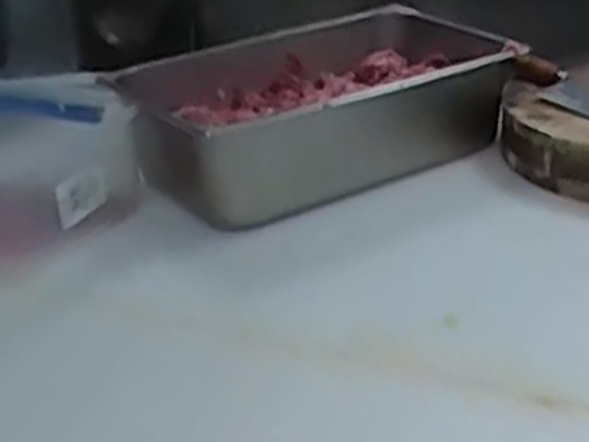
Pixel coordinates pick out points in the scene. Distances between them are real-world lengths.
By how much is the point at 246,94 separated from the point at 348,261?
426 millimetres

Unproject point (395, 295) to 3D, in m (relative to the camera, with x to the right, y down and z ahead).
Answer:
(0.108, 0.080, 1.022)

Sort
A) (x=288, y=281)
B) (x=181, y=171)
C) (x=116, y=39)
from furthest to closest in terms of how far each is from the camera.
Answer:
1. (x=116, y=39)
2. (x=181, y=171)
3. (x=288, y=281)

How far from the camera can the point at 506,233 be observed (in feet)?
3.609

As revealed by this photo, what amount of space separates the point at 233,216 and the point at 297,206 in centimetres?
8.7

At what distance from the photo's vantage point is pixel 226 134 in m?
1.120

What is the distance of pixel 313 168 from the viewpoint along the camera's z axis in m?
1.208

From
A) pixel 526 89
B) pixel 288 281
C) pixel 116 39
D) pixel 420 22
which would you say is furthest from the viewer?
pixel 116 39

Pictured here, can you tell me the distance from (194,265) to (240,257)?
0.053 m

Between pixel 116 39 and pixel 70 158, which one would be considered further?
pixel 116 39

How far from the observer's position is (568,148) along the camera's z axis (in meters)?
1.157

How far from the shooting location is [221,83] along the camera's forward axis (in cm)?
139.0

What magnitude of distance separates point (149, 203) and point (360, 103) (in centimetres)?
29.5

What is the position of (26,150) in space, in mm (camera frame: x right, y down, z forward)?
(-307, -81, 1140)

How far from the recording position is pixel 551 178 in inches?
47.35

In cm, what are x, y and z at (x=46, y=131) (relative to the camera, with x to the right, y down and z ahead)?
(-28.8, -10.4, 115.4)

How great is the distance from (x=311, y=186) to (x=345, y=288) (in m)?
0.208

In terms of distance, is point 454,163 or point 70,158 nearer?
point 70,158

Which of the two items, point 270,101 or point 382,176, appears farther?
point 270,101

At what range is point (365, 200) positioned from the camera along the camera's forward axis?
122.2 centimetres

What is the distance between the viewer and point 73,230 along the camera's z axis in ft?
3.839

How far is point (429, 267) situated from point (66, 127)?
45.6cm

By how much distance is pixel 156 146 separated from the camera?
1257mm
